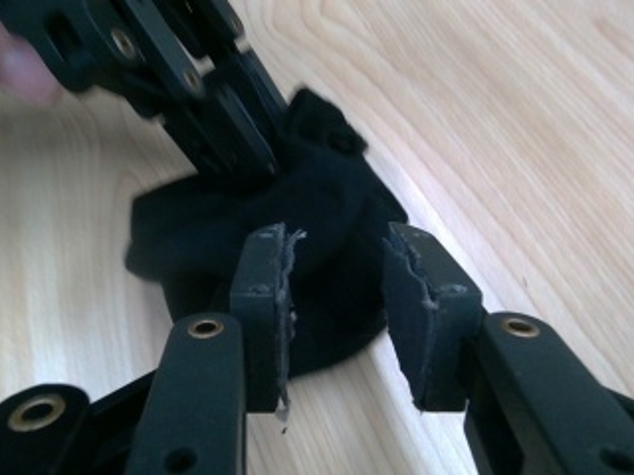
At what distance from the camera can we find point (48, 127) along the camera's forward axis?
0.199m

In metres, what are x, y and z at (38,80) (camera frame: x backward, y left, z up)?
(-0.100, 0.067, 0.038)

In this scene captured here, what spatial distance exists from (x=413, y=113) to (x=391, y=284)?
111 millimetres

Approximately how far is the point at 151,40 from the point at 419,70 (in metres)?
0.128

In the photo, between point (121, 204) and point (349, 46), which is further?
point (349, 46)

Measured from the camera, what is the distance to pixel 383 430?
12.9cm

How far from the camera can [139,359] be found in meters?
0.145

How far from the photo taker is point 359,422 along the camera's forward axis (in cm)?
13.0

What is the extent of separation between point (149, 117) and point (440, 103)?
122mm

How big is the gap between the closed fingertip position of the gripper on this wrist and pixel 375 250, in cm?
1.1

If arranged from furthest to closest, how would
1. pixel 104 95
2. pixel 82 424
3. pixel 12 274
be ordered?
pixel 104 95 > pixel 12 274 > pixel 82 424

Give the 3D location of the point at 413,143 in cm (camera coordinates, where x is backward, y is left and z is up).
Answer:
(-17.6, -3.9, 3.8)

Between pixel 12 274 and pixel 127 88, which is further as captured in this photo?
pixel 12 274

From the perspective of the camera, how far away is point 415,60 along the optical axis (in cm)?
19.8

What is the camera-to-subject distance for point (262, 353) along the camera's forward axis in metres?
0.076

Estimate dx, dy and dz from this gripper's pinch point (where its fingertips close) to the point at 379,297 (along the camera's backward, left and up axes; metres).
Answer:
(-0.001, -0.011, -0.009)

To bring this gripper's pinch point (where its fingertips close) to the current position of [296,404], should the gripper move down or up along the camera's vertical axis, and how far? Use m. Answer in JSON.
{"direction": "down", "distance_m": 0.046}

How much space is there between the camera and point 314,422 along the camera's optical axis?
0.431 ft

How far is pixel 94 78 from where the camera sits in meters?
0.098

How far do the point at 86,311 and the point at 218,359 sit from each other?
0.116 m

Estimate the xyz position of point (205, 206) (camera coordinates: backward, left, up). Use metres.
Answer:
(-0.130, 0.034, 0.009)

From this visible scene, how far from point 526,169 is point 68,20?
6.11 inches

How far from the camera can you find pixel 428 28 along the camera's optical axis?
0.207 meters

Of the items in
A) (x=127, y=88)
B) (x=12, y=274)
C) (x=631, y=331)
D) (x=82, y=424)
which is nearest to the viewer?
(x=82, y=424)

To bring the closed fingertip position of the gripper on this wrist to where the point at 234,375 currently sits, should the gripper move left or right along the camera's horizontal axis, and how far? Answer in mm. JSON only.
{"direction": "left", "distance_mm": 16}

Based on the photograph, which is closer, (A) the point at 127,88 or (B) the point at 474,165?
(A) the point at 127,88

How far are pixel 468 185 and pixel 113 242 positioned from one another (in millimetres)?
139
